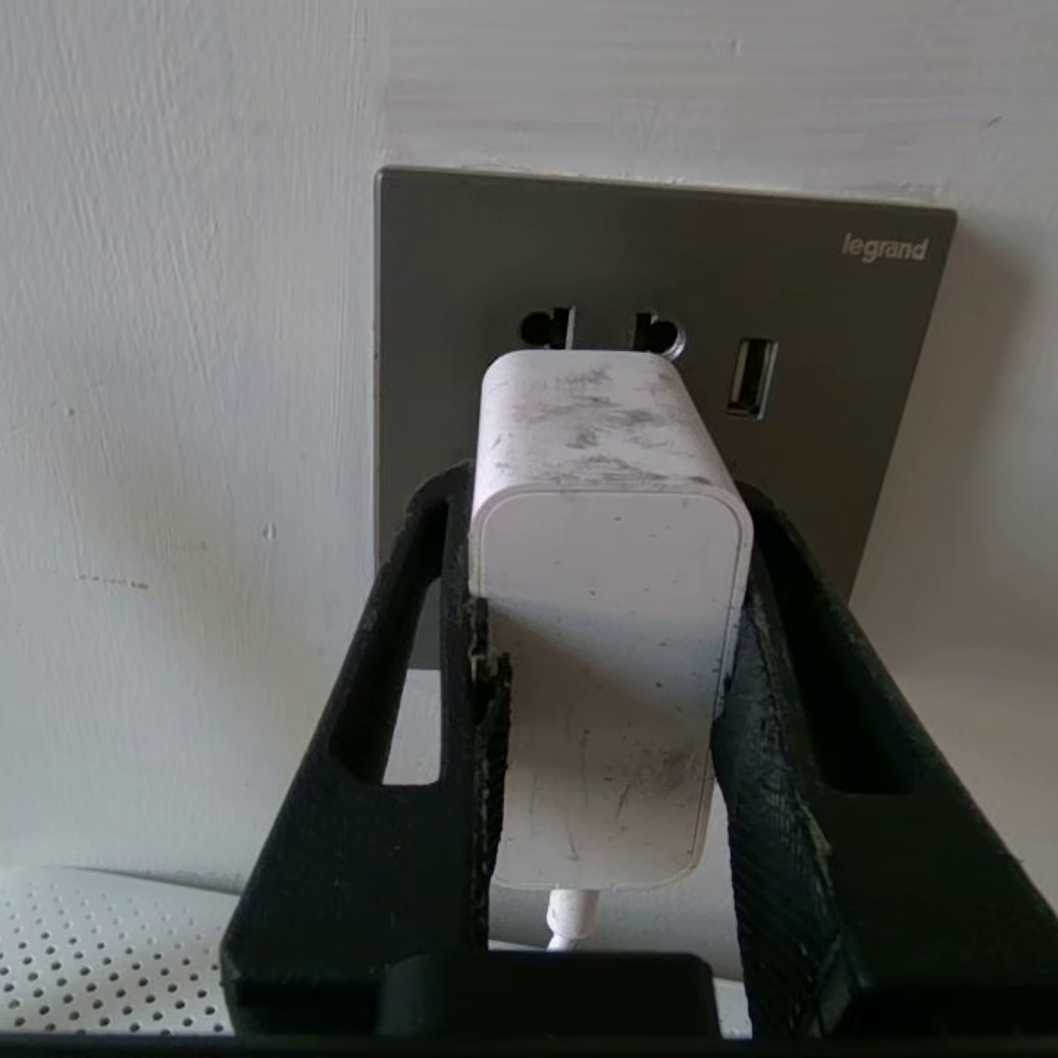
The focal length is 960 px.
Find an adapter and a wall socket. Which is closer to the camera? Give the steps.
Adapter: pixel (604, 619), depth ≈ 10.3 cm
Wall socket: pixel (861, 426), depth ≈ 16.4 cm
Compare the depths: 10.3 < 16.4
Answer: adapter
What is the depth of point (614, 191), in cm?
14.8
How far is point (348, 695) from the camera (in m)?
0.09
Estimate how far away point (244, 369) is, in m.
0.17
